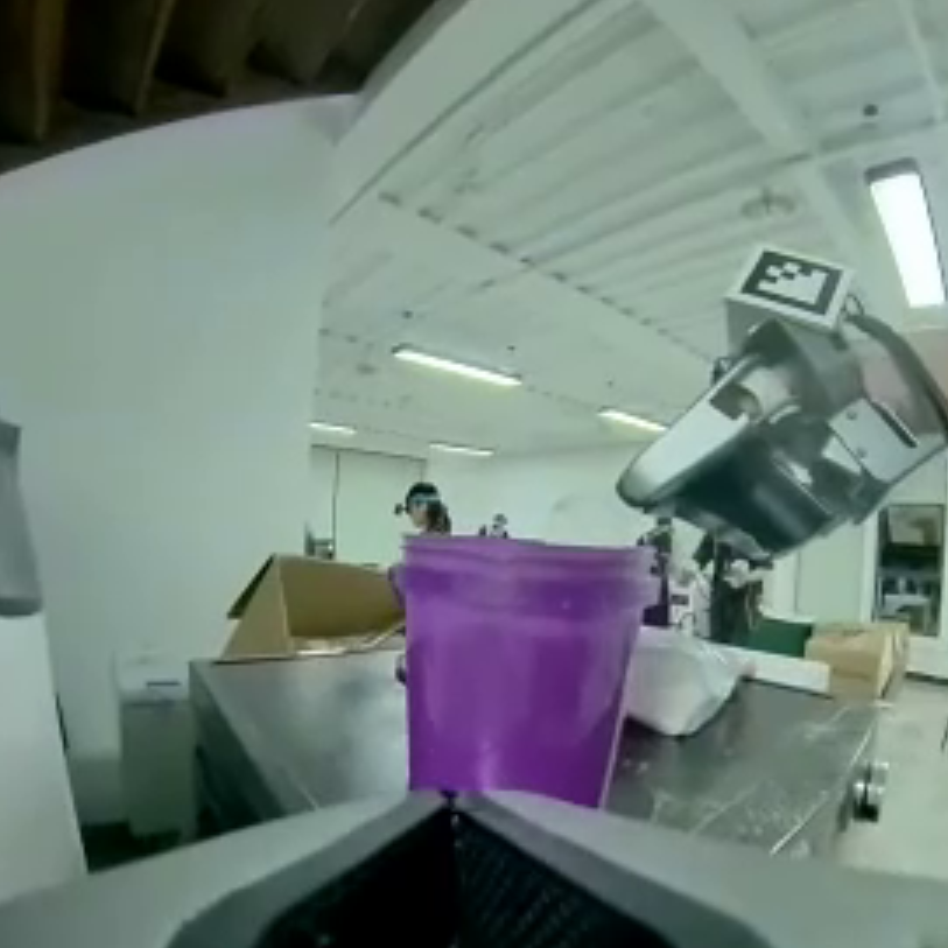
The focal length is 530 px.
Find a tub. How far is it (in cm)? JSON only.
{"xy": [519, 662], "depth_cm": 27.3}
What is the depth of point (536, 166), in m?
2.023
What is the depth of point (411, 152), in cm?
167.4
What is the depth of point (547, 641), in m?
0.271
